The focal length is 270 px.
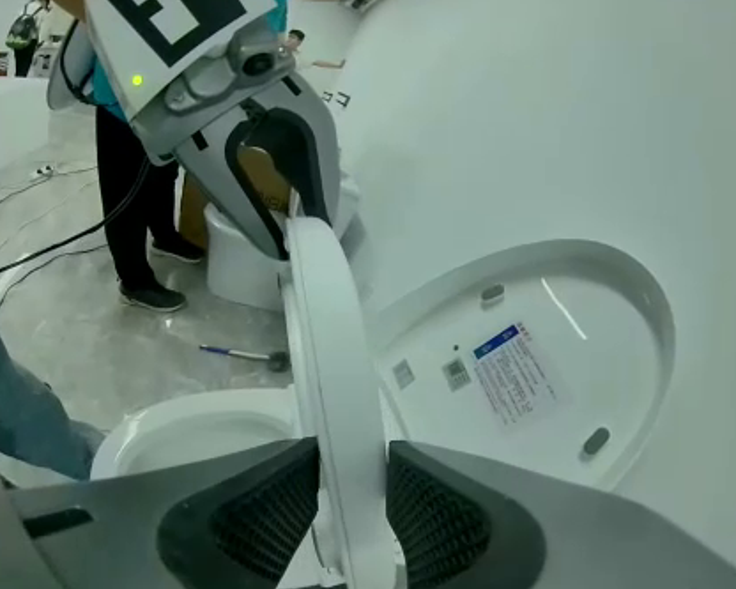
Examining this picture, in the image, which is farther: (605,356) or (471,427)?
(471,427)

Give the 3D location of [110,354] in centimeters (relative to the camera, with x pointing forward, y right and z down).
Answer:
(73.1, -93.7, 20.4)

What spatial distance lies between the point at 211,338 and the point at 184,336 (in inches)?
4.30

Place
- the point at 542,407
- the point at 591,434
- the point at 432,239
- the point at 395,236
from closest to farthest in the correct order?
the point at 591,434
the point at 542,407
the point at 432,239
the point at 395,236

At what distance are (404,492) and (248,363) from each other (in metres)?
1.078

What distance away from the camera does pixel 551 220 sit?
462 mm

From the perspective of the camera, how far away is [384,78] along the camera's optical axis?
150.8cm

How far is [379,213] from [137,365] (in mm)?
1107

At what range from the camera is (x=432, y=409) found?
1.435ft

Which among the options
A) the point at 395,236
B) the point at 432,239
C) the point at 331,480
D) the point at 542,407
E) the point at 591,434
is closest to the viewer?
the point at 331,480

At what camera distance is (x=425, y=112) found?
999 millimetres

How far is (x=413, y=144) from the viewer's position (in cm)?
101.8

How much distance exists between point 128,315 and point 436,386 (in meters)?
1.185

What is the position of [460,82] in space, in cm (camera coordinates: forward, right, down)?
(84.2, 34.7, -79.3)

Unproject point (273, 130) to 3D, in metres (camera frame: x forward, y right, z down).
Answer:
(0.175, -0.068, -0.121)

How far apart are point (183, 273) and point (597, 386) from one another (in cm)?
154.1

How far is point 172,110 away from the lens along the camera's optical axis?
12.2cm

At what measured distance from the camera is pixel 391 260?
93.6cm

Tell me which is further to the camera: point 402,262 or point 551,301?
point 402,262

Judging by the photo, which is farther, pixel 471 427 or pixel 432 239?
pixel 432 239

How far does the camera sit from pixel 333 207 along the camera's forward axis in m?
0.191

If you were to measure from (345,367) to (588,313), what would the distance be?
382mm

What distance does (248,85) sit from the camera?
13.7 centimetres
